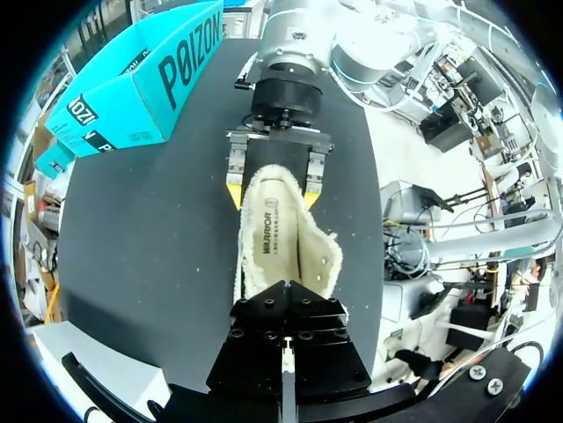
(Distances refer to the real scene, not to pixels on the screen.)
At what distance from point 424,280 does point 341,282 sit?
0.913m

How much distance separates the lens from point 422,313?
663 millimetres

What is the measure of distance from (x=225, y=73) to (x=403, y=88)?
1.677m

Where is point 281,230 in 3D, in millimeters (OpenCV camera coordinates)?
(-6, 17, 225)

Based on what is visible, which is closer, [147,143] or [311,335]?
[311,335]

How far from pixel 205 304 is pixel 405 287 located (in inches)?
36.68

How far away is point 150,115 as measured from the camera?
0.569 ft

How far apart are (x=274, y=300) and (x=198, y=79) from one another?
428mm

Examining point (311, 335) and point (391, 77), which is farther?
point (391, 77)

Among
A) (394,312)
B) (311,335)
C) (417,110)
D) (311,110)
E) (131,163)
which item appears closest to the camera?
(311,335)

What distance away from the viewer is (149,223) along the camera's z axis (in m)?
0.217

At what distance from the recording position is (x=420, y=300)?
756mm

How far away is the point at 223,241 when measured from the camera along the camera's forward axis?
0.785ft

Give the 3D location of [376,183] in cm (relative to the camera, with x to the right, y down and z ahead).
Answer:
(17.1, -6.3, 32.5)

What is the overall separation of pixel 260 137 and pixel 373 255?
0.834 ft

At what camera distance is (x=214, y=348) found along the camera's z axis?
20.1 cm

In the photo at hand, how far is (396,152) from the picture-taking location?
1.394m

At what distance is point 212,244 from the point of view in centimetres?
23.5

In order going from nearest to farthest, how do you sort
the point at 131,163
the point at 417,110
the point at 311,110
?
the point at 311,110 → the point at 131,163 → the point at 417,110

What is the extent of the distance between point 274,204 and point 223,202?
0.076 m

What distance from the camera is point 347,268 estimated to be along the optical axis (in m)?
0.273

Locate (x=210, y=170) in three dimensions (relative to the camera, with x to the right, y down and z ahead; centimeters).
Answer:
(-11.3, -6.8, 25.4)

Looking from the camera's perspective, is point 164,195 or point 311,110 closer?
point 311,110
